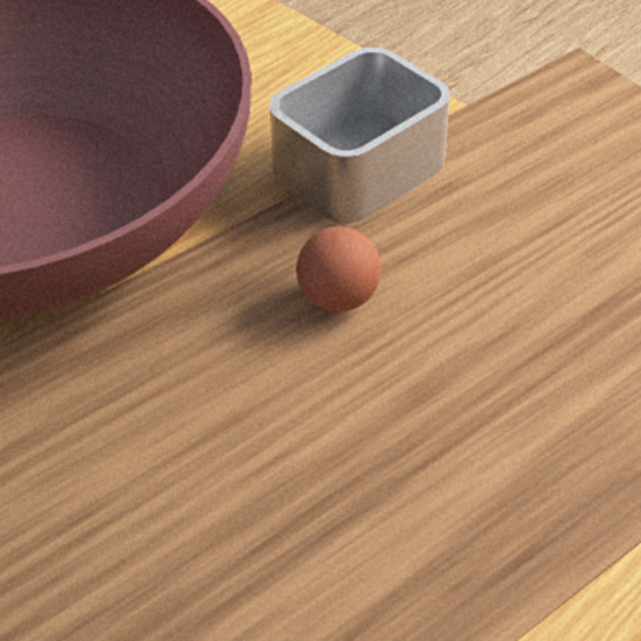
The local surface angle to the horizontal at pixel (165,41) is 60°.
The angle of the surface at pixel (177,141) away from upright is 47°.
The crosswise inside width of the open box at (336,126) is 57 millimetres.
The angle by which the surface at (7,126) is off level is 0°.
